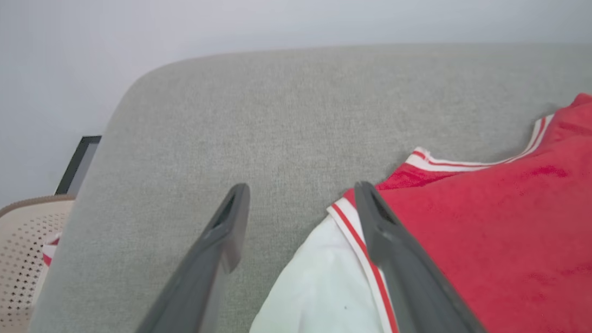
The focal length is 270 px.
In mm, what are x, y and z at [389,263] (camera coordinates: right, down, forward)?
(25, 27, 74)

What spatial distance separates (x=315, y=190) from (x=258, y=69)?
19.5cm

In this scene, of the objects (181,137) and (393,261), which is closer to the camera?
(393,261)

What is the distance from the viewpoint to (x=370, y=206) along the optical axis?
86mm

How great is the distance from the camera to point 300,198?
23.3 cm

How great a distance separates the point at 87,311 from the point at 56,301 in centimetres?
3.4

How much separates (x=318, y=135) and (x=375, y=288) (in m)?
0.147

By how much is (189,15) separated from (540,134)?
0.500 meters

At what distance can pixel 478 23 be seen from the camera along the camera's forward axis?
0.453m

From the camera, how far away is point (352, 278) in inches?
7.35

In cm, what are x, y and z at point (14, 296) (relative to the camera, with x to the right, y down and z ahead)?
(-54.4, 25.3, 50.5)

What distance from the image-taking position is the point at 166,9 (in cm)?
41.0

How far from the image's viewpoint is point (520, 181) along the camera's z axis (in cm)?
20.2

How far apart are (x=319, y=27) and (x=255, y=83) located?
20.4cm

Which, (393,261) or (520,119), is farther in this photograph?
(520,119)

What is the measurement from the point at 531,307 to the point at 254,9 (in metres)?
0.483

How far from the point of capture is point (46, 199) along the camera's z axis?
20.79 inches

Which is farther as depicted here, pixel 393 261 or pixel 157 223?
pixel 157 223

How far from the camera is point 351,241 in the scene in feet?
0.645

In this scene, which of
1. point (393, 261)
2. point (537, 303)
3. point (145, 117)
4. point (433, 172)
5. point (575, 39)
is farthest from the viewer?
point (575, 39)

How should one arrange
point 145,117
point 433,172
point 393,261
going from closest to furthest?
point 393,261
point 433,172
point 145,117

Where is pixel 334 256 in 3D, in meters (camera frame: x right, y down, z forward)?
(0.028, 0.064, 0.192)

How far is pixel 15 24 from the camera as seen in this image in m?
0.416
